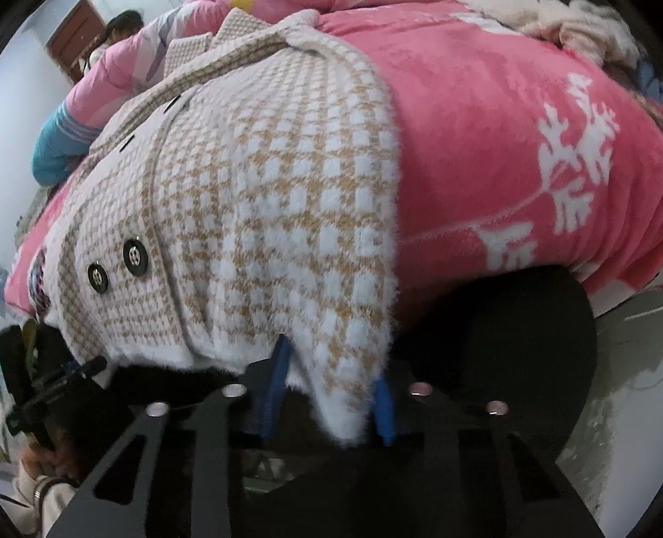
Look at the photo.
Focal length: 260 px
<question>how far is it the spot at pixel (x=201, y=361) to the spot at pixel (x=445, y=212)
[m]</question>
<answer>0.17 meters</answer>
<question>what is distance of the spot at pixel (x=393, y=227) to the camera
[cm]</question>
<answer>9 centimeters</answer>
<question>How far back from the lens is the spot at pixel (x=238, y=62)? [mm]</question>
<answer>229 millimeters</answer>
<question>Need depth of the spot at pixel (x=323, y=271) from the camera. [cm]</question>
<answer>9 centimeters</answer>
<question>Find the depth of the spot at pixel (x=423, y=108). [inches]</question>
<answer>4 inches</answer>
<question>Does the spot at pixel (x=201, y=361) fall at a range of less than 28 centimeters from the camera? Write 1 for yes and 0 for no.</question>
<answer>1</answer>
